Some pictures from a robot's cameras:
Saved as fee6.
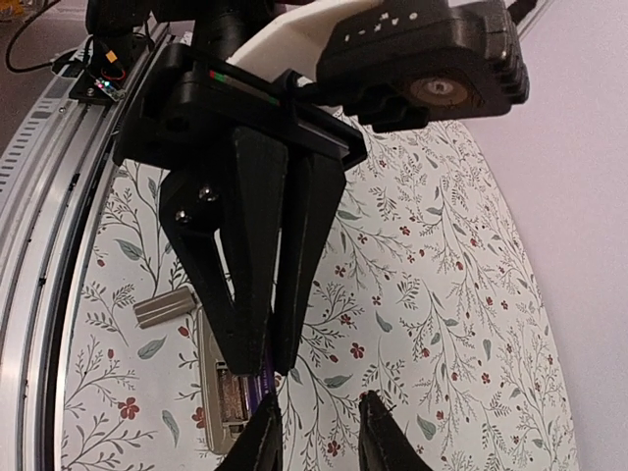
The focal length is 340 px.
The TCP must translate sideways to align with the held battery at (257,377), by two centimetres to the left.
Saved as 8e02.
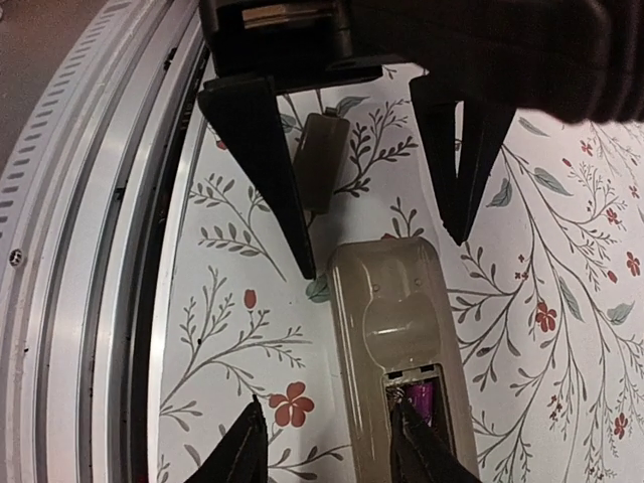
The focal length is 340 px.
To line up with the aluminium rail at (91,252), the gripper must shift left.
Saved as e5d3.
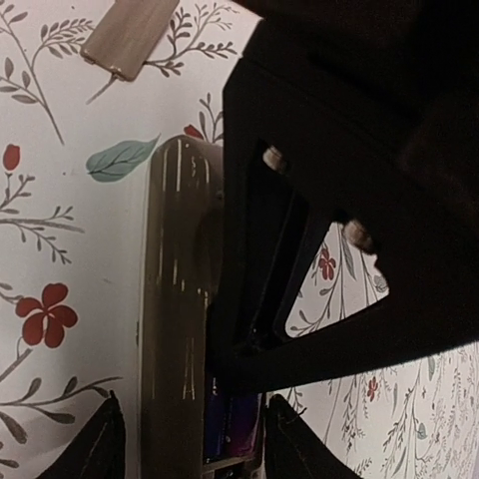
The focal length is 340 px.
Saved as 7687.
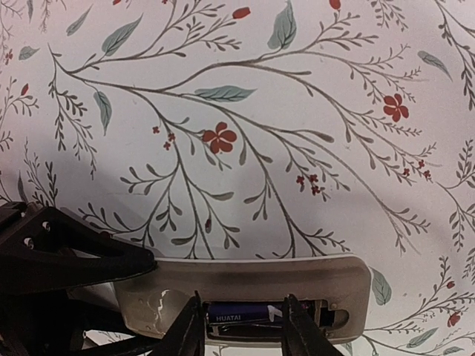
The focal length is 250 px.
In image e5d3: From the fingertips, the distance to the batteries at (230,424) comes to one centimetre.
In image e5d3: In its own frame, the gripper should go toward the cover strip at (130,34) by three centimetres to the left and eleven centimetres up.
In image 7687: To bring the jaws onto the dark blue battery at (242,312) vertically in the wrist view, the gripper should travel one centimetre down.
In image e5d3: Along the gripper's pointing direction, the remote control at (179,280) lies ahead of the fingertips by two centimetres.
